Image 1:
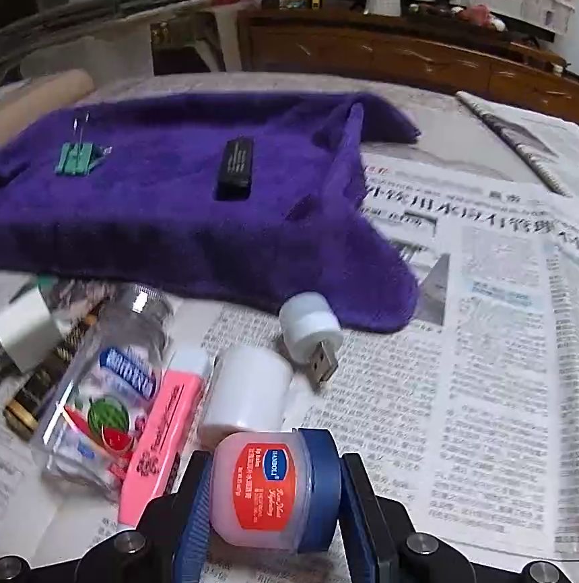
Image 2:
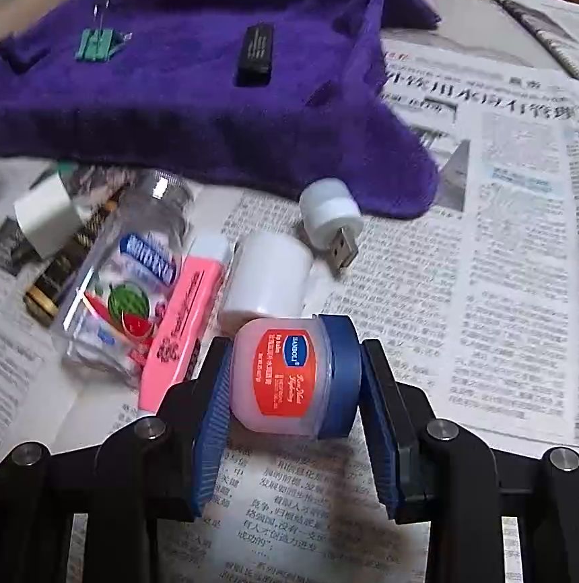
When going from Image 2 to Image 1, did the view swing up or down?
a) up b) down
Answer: a
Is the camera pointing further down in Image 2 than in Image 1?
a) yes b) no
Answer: a
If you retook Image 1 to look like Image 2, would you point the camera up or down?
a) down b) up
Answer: a
